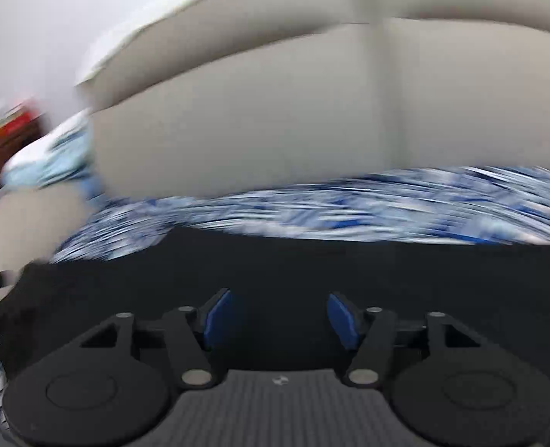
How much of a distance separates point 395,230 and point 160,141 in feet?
1.410

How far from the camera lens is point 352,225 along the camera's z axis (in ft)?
0.954

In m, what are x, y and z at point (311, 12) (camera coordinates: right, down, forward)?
(0.057, -0.342, 0.371)

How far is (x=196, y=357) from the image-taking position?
6.5 cm

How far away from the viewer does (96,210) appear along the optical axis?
58.3cm

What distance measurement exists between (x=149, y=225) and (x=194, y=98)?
227 mm

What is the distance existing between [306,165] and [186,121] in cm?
21.8

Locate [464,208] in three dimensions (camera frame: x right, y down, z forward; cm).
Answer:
(20.5, -1.7, 26.3)

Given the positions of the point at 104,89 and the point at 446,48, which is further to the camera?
the point at 104,89

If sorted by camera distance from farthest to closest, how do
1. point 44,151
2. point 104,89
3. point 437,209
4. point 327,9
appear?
point 44,151
point 104,89
point 327,9
point 437,209

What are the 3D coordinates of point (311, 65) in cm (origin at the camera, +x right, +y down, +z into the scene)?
(5.4, -23.8, 38.5)

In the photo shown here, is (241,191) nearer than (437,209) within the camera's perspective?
No

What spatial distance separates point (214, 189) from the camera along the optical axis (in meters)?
0.493

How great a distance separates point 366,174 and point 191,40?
15.32 inches

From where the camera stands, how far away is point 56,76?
85.2 centimetres

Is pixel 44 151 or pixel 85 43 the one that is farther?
pixel 85 43

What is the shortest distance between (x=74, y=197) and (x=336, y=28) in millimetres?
648

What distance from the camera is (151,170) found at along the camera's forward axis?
0.519m

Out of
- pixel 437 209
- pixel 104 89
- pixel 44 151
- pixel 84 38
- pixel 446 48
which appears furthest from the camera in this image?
pixel 84 38

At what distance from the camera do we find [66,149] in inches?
23.96

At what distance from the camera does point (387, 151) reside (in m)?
0.403

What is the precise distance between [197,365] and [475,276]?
7.81 inches

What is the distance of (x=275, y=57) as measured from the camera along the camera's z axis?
1.308 feet
